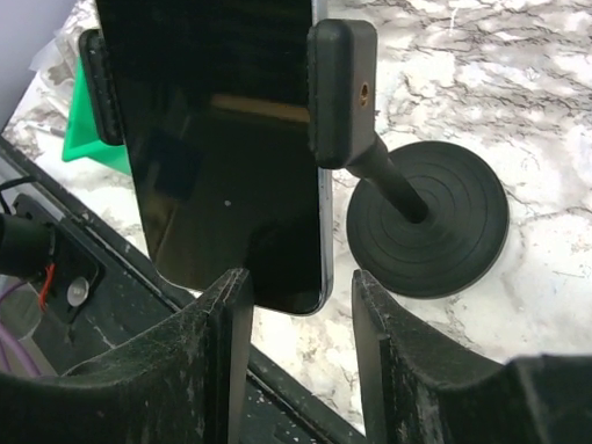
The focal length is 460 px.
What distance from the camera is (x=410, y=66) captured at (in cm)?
35.8

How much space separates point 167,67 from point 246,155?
1.30 inches

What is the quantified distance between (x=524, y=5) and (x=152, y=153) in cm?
31.0

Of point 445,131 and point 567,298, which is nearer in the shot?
point 567,298

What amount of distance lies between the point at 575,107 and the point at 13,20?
0.712 metres

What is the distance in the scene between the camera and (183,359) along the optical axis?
79 millimetres

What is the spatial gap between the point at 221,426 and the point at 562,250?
251 mm

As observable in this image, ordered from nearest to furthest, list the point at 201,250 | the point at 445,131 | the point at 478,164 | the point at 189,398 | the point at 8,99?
the point at 189,398, the point at 201,250, the point at 478,164, the point at 445,131, the point at 8,99

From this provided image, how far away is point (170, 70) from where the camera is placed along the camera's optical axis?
5.14 inches

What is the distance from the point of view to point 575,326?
260 millimetres

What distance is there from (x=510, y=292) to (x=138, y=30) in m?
0.256

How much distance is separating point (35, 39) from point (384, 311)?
75.7 centimetres

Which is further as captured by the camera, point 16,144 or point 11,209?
point 16,144

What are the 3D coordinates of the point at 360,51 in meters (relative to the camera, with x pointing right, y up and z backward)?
(0.016, 0.041, -0.108)

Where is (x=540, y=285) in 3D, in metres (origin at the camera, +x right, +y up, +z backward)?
(0.152, -0.040, -0.274)

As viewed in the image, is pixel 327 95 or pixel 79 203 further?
pixel 79 203

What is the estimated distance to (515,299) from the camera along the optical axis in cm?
27.9

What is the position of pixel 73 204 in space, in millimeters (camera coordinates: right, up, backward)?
(-253, 20, -528)

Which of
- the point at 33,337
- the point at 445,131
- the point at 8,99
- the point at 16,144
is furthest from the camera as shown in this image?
the point at 8,99

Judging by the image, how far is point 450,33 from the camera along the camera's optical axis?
34.8 centimetres

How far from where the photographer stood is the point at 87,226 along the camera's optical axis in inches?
19.94

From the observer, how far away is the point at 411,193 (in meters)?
0.264

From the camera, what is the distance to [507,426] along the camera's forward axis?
0.033 meters
